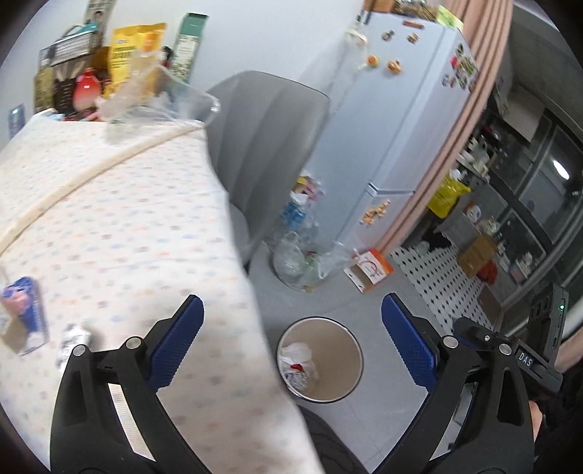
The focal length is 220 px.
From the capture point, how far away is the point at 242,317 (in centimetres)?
19.5

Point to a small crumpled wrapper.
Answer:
(74, 337)

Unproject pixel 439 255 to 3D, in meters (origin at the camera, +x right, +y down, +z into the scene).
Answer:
(1.516, 0.228, 1.924)

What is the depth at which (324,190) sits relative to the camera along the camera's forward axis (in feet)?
3.902

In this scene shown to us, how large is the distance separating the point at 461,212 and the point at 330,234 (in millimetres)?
2105

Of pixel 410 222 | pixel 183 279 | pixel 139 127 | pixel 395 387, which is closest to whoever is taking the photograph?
pixel 183 279

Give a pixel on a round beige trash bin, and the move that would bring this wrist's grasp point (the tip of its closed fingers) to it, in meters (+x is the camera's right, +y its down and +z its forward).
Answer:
(349, 350), offset (0.165, 0.295, 0.428)

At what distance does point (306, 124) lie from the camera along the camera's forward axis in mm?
534

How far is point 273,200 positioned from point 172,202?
35.3cm

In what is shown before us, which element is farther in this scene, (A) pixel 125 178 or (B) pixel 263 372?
(A) pixel 125 178

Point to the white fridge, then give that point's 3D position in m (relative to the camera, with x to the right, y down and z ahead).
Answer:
(394, 120), at (0.422, -0.462, 0.767)

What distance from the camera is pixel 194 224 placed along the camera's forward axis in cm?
25.4

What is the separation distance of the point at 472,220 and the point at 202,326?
2.958m

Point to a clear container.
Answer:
(160, 98)

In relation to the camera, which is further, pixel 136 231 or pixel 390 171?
pixel 390 171

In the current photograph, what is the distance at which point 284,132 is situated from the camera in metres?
0.594

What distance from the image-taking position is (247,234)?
2.247 ft

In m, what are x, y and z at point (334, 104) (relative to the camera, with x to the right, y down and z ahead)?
(0.207, -0.613, 0.930)

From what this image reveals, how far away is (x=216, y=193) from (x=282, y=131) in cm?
37.6

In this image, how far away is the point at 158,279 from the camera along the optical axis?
188mm

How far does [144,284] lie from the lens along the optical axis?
17.7 centimetres

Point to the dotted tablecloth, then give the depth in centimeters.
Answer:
(127, 218), 22.1 centimeters
